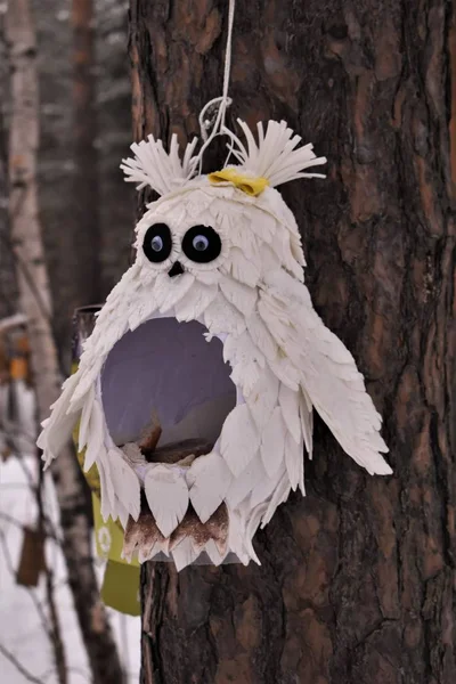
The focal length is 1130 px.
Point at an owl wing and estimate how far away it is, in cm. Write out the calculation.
Pixel: (324, 373)
Edge pixels: (269, 275), (381, 473)
Span in the image = sqrt((381 - 269)^2 + (473 - 275)^2) = 227 px
True span ≈ 18.1 cm
Depth = focal length * true span / span in the image = 1130 * 18.1 / 227 = 90.1 cm
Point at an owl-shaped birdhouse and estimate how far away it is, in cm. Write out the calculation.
Pixel: (210, 360)
Edge pixels: (182, 566), (241, 124)
Span in the image = sqrt((241 - 182)^2 + (566 - 124)^2) = 446 px
True span ≈ 35.2 cm
Depth = focal length * true span / span in the image = 1130 * 35.2 / 446 = 89.2 cm
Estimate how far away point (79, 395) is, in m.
0.90
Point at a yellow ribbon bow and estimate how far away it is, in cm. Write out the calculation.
Pixel: (239, 181)
Edge pixels: (210, 173), (266, 187)
Span in the image = sqrt((266 - 210)^2 + (187 - 173)^2) = 58 px
True span ≈ 4.6 cm
Depth = focal length * true span / span in the image = 1130 * 4.6 / 58 = 89.6 cm
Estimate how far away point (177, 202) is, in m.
0.89
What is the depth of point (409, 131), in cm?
94.7
